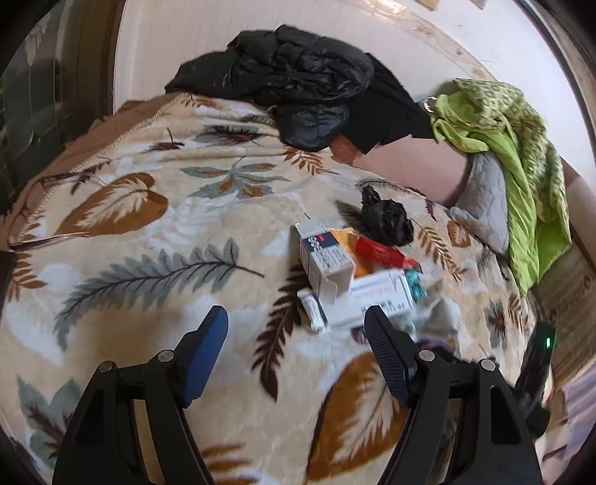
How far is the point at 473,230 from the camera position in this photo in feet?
1.783

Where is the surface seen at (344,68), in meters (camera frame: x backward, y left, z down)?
(-0.418, -0.115, -0.435)

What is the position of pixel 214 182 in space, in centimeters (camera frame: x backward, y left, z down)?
(-32.1, 12.5, -9.9)

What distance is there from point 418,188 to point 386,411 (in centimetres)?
62.7

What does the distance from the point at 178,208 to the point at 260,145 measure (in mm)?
236

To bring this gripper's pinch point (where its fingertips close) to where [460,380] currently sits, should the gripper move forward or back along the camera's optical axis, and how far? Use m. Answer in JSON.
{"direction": "back", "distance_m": 0.074}

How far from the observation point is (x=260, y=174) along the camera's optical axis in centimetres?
36.8

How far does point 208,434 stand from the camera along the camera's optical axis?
0.123 m

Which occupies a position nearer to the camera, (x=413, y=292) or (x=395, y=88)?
(x=413, y=292)

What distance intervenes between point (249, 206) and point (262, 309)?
0.399 feet

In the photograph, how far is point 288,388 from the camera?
17.3 cm

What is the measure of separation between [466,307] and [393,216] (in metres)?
0.233

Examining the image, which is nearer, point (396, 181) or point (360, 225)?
point (360, 225)

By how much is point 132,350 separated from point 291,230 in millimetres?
229

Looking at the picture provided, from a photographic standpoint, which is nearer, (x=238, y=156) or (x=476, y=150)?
(x=238, y=156)

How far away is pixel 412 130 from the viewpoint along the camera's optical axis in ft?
1.748

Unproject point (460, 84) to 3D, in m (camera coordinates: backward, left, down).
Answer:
(-0.509, -0.597, -0.596)

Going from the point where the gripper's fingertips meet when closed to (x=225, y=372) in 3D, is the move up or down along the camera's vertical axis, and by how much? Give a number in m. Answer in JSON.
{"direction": "down", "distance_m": 0.068}

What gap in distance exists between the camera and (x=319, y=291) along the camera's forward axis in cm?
21.7

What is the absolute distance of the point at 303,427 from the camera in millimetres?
151

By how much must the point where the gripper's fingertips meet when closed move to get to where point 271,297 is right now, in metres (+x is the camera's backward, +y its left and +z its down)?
(-0.100, 0.026, 0.016)

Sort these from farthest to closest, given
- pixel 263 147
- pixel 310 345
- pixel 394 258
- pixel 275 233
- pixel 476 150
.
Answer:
pixel 476 150
pixel 263 147
pixel 275 233
pixel 394 258
pixel 310 345

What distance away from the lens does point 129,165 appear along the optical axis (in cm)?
26.6

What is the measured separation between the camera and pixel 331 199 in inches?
15.56

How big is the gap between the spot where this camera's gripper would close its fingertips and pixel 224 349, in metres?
0.094

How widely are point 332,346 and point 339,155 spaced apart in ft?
1.638

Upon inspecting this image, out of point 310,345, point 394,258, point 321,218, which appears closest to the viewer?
point 310,345
